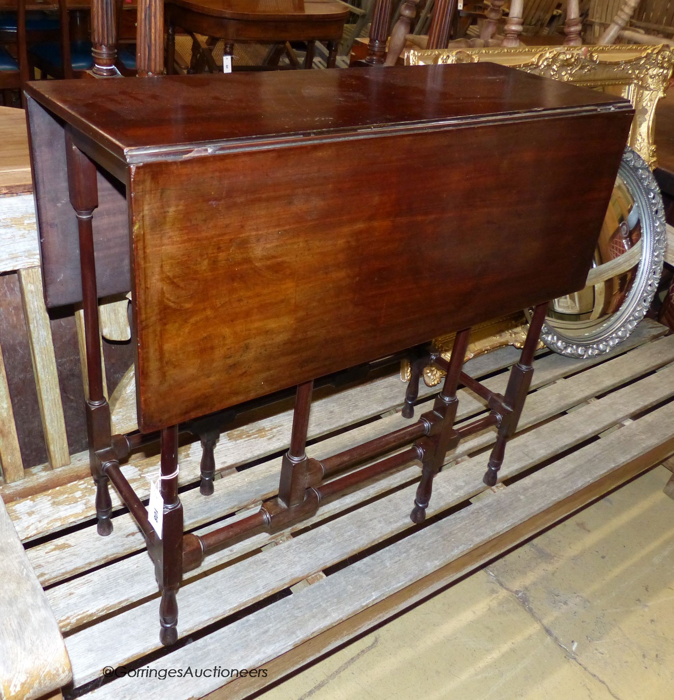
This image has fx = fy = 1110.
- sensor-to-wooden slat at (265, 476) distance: 5.9 ft
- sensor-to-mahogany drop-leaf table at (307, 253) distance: 4.3 ft
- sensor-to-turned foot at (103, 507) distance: 5.4 ft
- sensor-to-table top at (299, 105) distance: 4.4 ft
